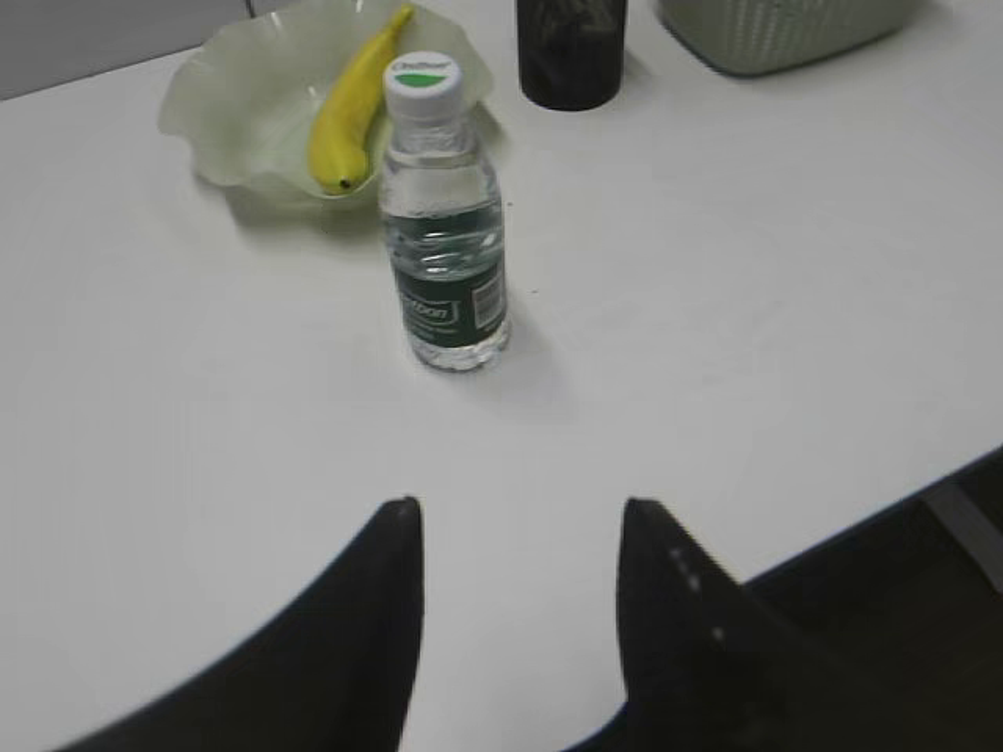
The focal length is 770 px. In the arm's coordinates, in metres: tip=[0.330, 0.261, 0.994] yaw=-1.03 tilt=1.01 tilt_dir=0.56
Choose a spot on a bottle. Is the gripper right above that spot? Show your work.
Bottle: pixel (441, 199)
Where the gripper would land: below the picture
Offset right in the picture ≈ -0.033 m
Offset up in the picture ≈ 0.204 m
Picture right, in the arm's axes = (cos(yaw), sin(yaw)) = (cos(-1.03), sin(-1.03)) = (0.515, -0.857)
Picture up, in the arm's axes = (-sin(yaw), cos(yaw)) = (0.857, 0.515)
Move = offset right × picture right + offset up × picture up = -0.033 × (0.515, -0.857) + 0.204 × (0.857, 0.515) = (0.158, 0.133) m
New position = tip + move = (0.330, 0.261) + (0.158, 0.133) = (0.488, 0.394) m
Length of the move = √(0.158² + 0.133²) = 0.207 m
Lined up (within 0.02 m)? 0.207 ≥ 0.02, so no
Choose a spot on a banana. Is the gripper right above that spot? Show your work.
Banana: pixel (336, 149)
Where the gripper would land: below the picture
Offset right in the picture ≈ -0.106 m
Offset up in the picture ≈ 0.320 m
Picture right, in the arm's axes = (cos(yaw), sin(yaw)) = (cos(-1.03), sin(-1.03)) = (0.515, -0.857)
Picture up, in the arm's axes = (-sin(yaw), cos(yaw)) = (0.857, 0.515)
Move = offset right × picture right + offset up × picture up = -0.106 × (0.515, -0.857) + 0.320 × (0.857, 0.515) = (0.220, 0.256) m
New position = tip + move = (0.330, 0.261) + (0.220, 0.256) = (0.550, 0.517) m
Length of the move = √(0.220² + 0.256²) = 0.338 m
Lined up (within 0.02 m)? 0.338 ≥ 0.02, so no
